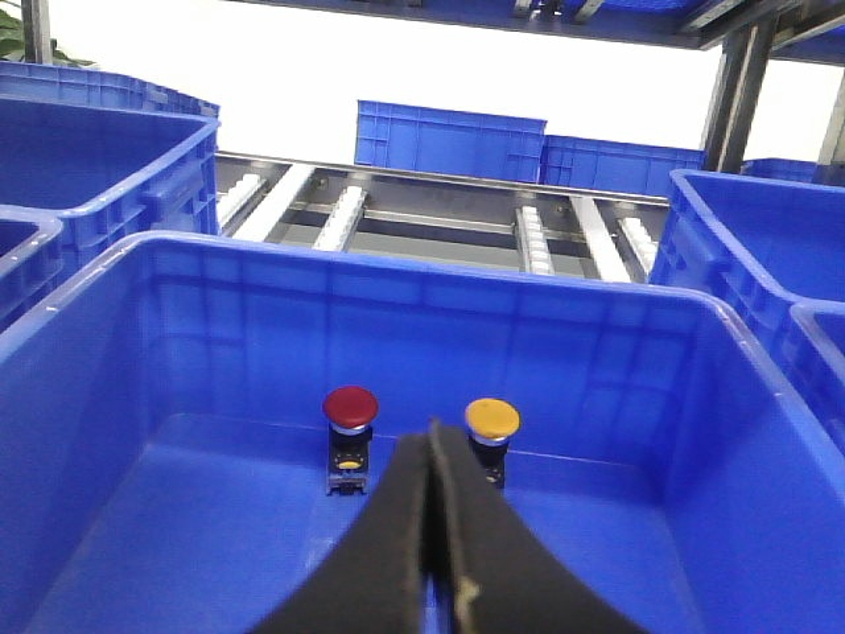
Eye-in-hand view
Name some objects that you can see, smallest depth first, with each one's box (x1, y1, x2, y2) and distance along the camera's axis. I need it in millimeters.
blue plastic bin: [782, 302, 845, 452]; 403 mm
blue plastic bin: [0, 211, 62, 332]; 412 mm
blue plastic bin: [0, 232, 845, 634]; 492 mm
blue plastic bin: [650, 172, 845, 366]; 713 mm
blue plastic bin: [0, 98, 219, 280]; 739 mm
blue plastic bin: [0, 61, 219, 118]; 1127 mm
blue plastic bin: [742, 158, 816, 182]; 1184 mm
blue plastic bin: [355, 100, 545, 182]; 1260 mm
blue plastic bin: [540, 136, 704, 197]; 1475 mm

